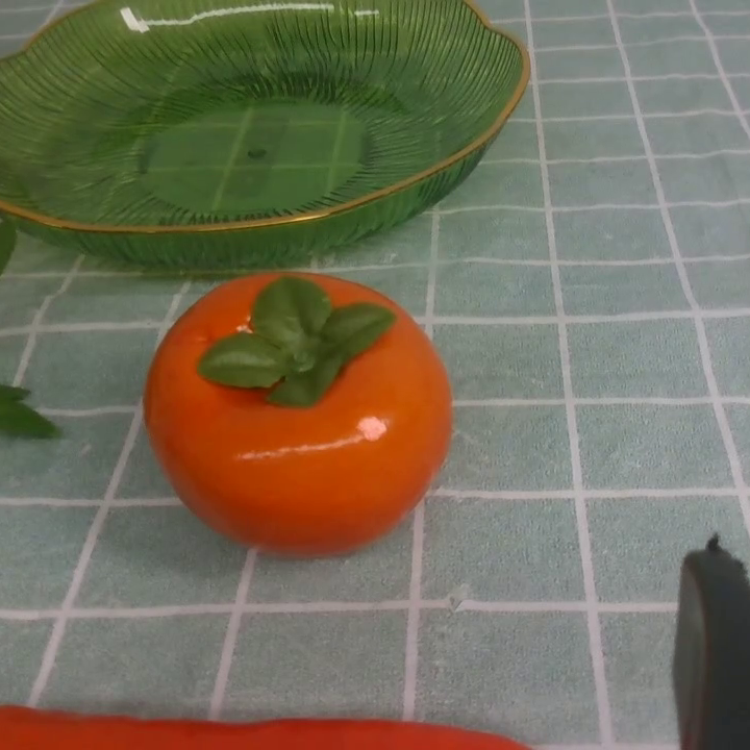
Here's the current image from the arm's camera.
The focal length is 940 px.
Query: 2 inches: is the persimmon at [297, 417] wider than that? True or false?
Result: True.
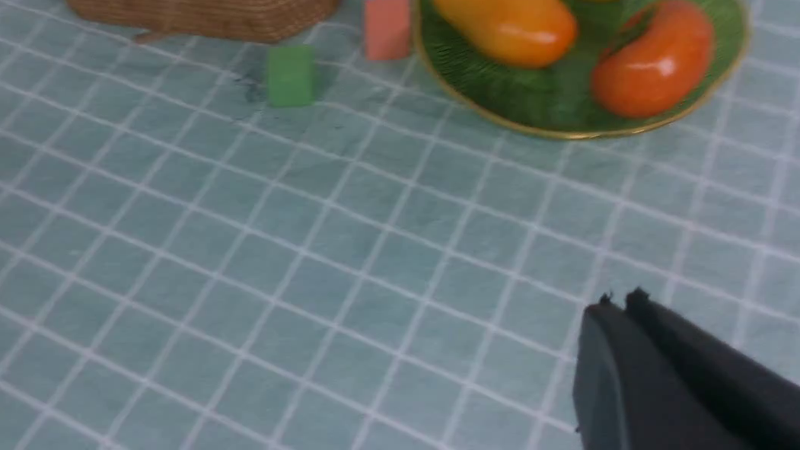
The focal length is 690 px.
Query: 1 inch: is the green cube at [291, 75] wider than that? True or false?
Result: True.
